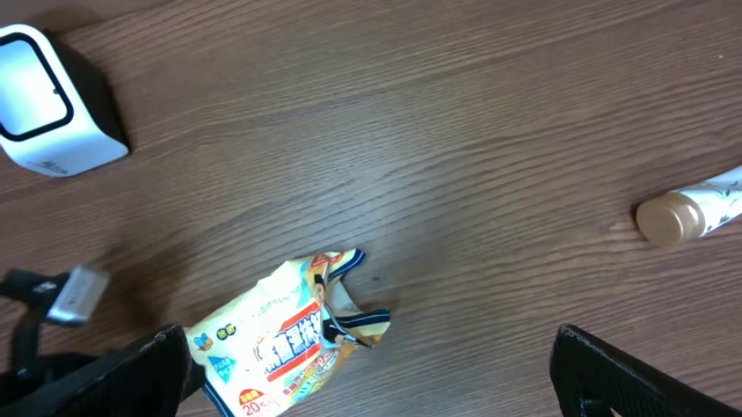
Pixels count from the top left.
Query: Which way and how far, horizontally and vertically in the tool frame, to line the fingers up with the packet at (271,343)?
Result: 9.3 cm left and 19.6 cm down.
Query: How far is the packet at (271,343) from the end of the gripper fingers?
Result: Approximately 29.4 cm.
